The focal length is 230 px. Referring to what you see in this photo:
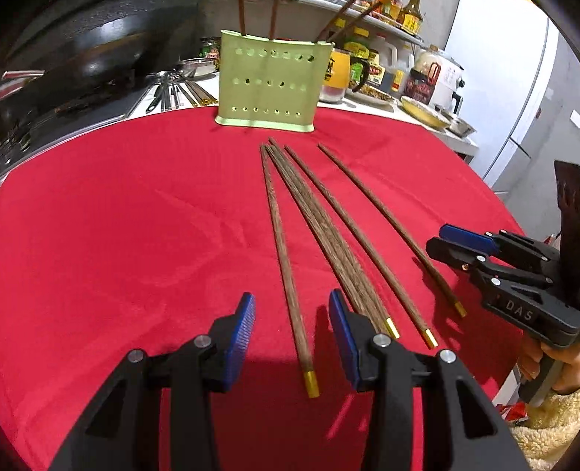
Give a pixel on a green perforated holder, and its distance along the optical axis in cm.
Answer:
(269, 94), 25.4 cm

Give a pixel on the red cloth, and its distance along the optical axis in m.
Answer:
[125,224], 0.152 m

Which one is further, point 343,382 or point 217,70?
point 217,70

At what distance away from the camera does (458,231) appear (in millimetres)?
164

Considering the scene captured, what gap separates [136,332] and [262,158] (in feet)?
0.659

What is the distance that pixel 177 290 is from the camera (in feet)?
0.426

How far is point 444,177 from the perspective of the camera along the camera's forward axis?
312 millimetres

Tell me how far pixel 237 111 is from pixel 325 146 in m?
0.129

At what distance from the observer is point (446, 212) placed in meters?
0.244

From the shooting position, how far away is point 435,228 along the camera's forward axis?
0.217m

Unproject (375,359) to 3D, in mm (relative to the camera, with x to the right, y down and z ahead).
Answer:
(30, 44, 68)

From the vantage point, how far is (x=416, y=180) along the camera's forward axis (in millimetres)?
276

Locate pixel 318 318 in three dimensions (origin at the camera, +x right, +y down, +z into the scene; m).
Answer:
(0.018, 0.052, 0.135)

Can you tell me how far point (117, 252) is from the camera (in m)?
0.136

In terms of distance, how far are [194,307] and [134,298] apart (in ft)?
0.140

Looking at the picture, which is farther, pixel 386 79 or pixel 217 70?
pixel 386 79

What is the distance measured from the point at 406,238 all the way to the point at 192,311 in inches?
7.33

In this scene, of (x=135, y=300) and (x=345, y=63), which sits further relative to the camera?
(x=345, y=63)

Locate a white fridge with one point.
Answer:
[513, 79]

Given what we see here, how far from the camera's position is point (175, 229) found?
15.9cm
